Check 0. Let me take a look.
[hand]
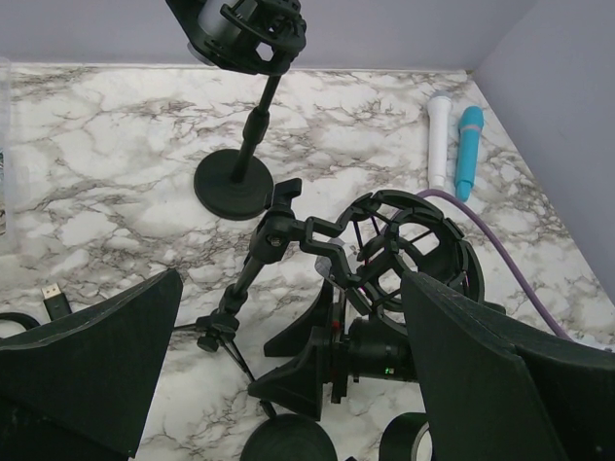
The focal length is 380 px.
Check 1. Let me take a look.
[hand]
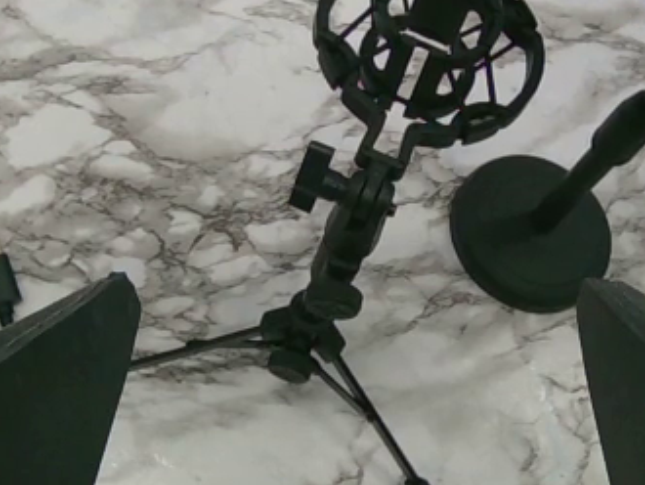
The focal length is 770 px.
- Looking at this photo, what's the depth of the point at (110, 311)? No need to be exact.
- 14 cm
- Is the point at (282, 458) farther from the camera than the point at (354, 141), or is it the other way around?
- the point at (354, 141)
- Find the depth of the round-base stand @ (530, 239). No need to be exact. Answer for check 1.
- 48 cm
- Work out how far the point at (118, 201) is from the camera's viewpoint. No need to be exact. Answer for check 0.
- 47 cm
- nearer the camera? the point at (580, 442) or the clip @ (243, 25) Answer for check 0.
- the point at (580, 442)
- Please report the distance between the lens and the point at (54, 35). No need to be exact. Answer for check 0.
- 50 cm
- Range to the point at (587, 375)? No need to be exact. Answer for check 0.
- 5 cm
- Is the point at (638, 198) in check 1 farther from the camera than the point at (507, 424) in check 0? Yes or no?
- yes
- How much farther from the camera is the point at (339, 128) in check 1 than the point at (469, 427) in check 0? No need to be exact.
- 42 cm
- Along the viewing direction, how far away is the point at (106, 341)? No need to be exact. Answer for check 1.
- 14 cm
